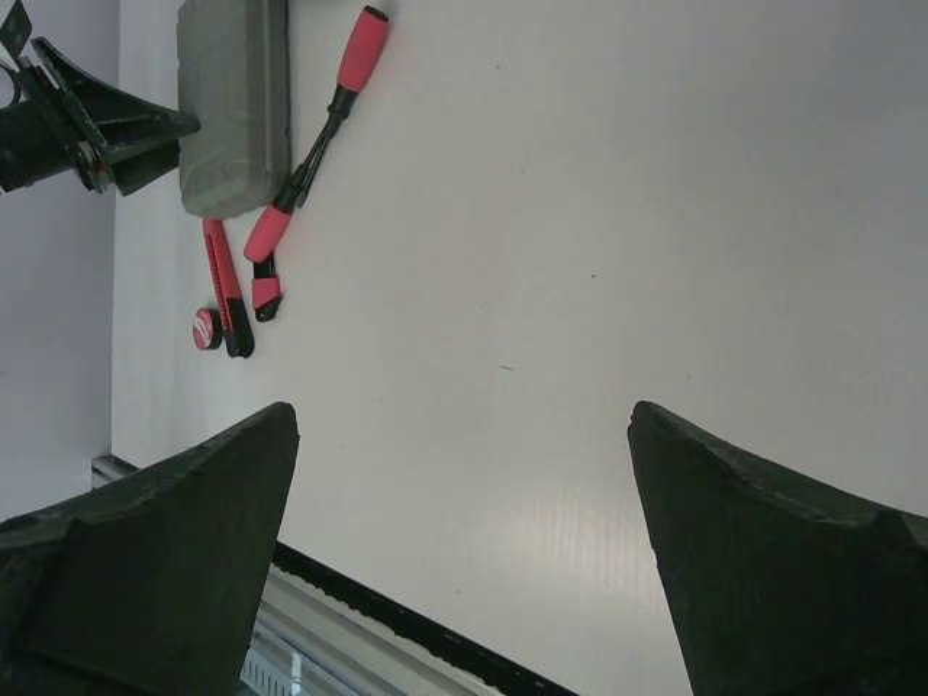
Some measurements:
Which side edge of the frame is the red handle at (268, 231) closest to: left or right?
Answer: Left
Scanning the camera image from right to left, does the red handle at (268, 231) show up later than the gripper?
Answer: Yes
